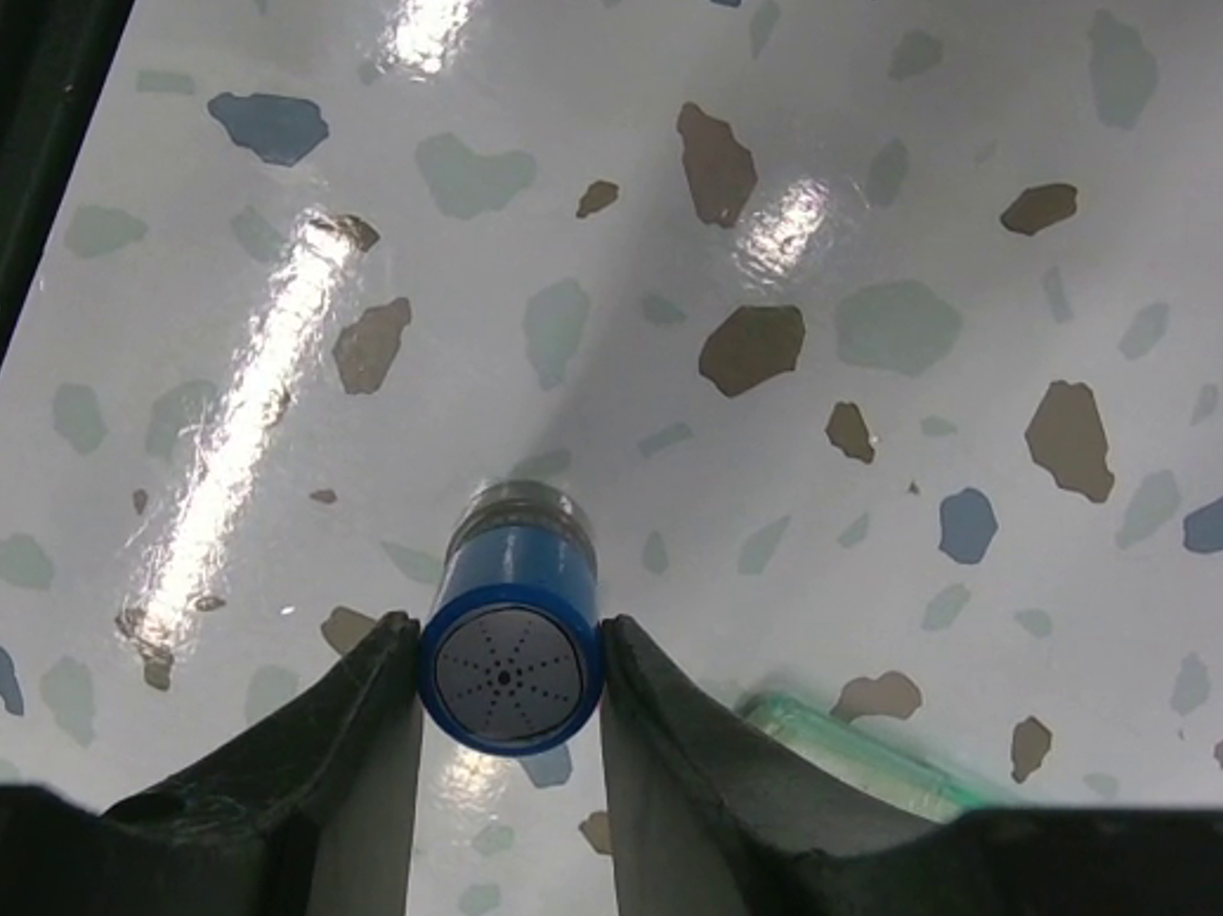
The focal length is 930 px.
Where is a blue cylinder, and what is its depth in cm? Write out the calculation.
Location: (513, 678)
Edges: (430, 619), (596, 619)
Size in the image = 596 - 430 = 166 px
Real size ≈ 2.3 cm
Depth = focal length · real size / size in the image = 930 · 2.3 / 166 = 12.9 cm
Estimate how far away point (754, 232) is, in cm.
17.3
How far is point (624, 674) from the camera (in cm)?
11.5
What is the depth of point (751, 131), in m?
0.168
